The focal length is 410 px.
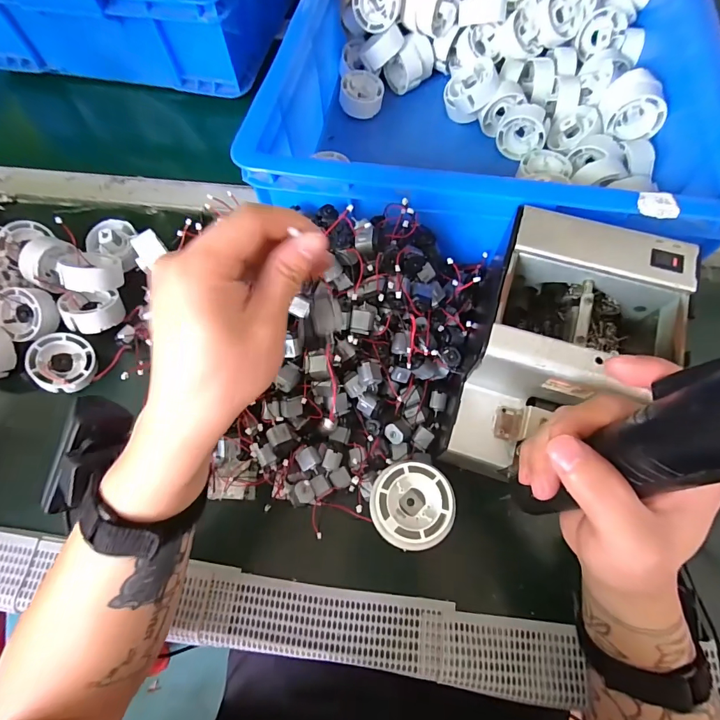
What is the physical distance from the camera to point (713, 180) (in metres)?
0.339

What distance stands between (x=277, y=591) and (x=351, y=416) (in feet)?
0.544

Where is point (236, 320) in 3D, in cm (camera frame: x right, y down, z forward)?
(-5.9, -1.9, 19.6)

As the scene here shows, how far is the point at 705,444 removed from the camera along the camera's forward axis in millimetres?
152

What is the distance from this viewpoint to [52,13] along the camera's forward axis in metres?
0.542

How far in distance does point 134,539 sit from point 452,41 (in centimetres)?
63.0

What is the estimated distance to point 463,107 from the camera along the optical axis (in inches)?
19.17

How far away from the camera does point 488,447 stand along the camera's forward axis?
310 mm

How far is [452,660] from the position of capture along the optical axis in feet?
1.080

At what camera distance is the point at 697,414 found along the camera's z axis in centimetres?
15.5

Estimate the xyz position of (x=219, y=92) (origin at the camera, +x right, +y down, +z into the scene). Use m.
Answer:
(-0.196, -0.373, 0.572)

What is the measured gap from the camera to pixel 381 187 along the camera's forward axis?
36.7cm

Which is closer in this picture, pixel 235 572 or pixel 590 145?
pixel 235 572

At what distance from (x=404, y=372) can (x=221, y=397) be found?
21.6 cm

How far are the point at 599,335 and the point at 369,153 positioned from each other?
361 millimetres

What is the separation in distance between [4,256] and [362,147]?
0.422m

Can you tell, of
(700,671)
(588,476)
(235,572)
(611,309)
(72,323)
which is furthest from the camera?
(72,323)

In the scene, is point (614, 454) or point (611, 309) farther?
point (611, 309)

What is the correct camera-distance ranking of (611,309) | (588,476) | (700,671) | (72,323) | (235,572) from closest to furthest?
(588,476)
(700,671)
(611,309)
(235,572)
(72,323)

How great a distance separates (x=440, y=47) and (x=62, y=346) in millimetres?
568

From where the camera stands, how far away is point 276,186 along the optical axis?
35.8 centimetres

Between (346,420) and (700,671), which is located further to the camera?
(346,420)

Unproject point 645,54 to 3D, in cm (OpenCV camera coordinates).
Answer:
(34.3, -36.7, 49.3)
